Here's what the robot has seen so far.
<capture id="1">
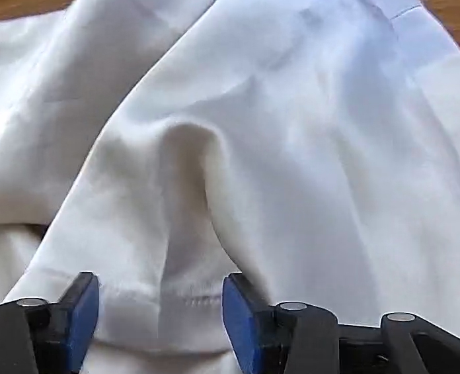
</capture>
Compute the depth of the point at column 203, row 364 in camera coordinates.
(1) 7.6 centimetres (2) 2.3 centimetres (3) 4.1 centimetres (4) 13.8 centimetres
4
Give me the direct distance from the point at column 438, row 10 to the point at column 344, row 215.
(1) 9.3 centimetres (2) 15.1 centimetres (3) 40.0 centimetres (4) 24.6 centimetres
2
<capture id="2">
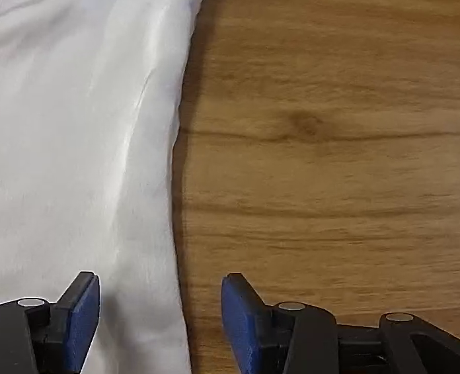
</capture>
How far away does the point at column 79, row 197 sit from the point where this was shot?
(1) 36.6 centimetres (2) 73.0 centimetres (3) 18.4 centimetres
3
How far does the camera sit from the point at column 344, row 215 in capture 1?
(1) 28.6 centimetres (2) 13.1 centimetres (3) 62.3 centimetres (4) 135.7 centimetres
2
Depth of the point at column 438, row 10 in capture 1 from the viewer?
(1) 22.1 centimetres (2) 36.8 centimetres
1
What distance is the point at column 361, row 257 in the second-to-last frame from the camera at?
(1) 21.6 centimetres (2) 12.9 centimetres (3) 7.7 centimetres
2
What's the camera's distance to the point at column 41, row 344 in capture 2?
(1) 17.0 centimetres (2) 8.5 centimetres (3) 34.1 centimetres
2
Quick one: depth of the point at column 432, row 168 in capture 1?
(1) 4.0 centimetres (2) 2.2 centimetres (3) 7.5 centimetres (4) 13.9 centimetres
4
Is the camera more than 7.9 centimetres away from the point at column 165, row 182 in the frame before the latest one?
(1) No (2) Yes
2
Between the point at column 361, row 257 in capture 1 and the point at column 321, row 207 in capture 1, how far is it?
1.8 centimetres
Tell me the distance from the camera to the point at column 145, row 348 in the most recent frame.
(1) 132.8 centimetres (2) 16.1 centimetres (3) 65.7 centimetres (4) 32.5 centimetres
2
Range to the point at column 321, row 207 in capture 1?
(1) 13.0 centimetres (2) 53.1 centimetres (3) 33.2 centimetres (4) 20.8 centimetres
1
